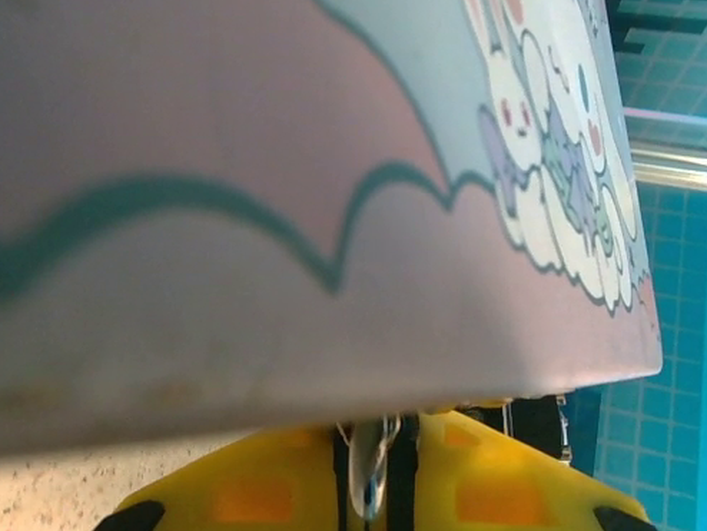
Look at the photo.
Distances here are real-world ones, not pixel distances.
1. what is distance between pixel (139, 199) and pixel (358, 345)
It comes to 1.0 inches.
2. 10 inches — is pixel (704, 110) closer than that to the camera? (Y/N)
N
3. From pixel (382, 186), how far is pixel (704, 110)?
About 28.2 inches, straight-line.
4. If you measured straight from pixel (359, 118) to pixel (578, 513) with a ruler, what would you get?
About 2.0 inches, straight-line.
